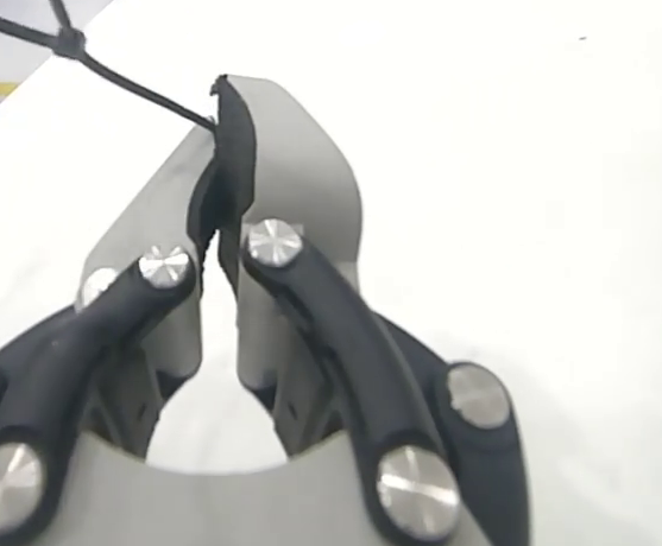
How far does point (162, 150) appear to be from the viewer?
352 mm

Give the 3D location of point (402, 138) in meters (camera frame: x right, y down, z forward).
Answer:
(0.038, -0.074, 0.284)

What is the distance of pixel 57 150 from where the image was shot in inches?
15.85

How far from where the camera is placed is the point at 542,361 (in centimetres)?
21.0

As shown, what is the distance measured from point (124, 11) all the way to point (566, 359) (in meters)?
0.52

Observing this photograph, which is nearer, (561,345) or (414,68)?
(561,345)

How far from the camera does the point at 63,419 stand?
68 mm

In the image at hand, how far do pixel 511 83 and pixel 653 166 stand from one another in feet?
0.26

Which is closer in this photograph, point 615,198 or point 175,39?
point 615,198

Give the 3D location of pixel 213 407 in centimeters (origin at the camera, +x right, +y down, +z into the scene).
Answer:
(-5.2, 5.3, 24.9)

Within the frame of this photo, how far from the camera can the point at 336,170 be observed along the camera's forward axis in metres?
0.10

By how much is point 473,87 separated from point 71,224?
0.888 feet

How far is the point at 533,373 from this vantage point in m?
0.21

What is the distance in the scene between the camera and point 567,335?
211mm

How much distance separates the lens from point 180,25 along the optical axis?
43.6 centimetres

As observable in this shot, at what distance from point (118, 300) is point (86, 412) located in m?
0.01

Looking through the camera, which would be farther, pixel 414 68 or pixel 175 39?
pixel 175 39

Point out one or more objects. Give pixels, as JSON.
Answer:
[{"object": "thin black zip tie", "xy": [126, 78]}]
